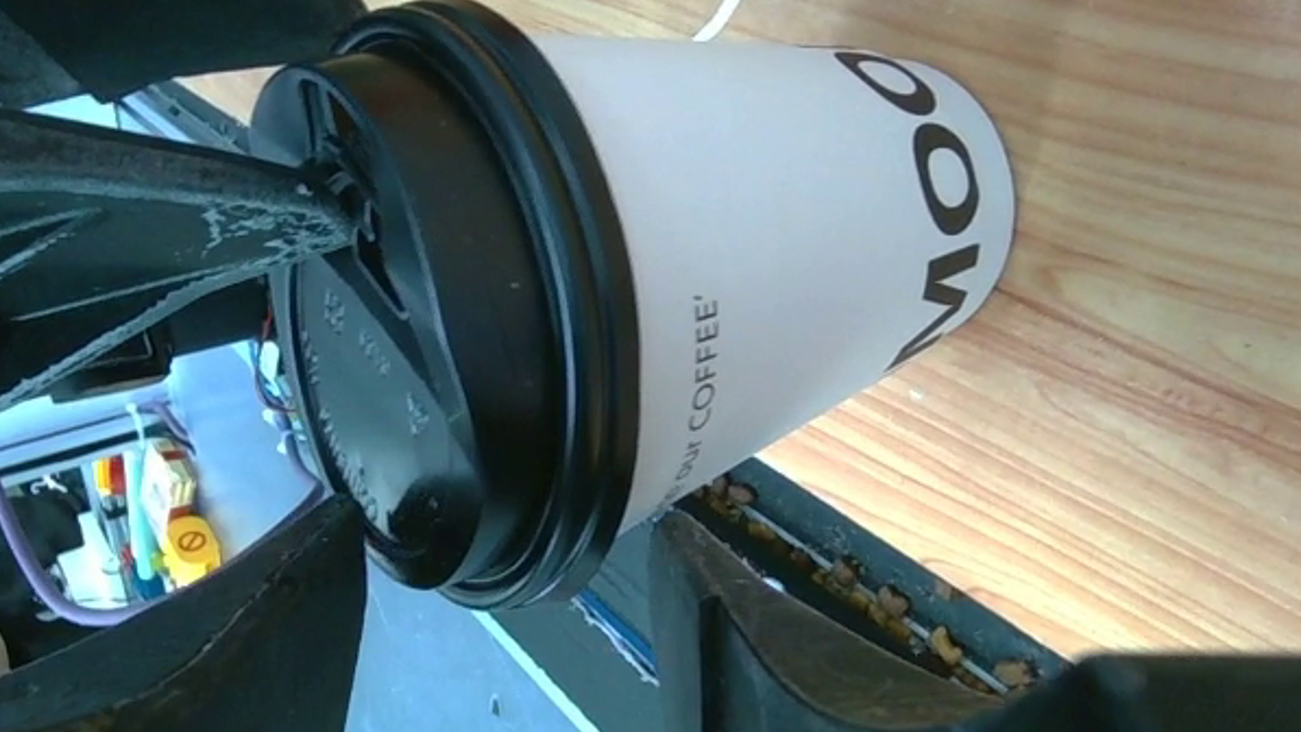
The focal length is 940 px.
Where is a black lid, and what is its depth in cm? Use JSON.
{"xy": [458, 323], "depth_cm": 10.8}
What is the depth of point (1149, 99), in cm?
15.2
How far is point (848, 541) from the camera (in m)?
0.25
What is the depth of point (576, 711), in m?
0.37
